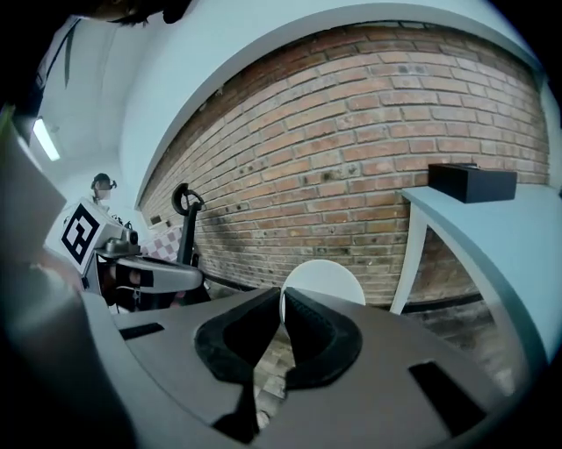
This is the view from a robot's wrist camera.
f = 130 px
the brick wall at x=370, y=131 distance from lens	0.356 meters.
camera proximity point x=386, y=118 vs point x=235, y=133	Point x=386, y=118.
distance camera to point x=300, y=178	0.535 meters.
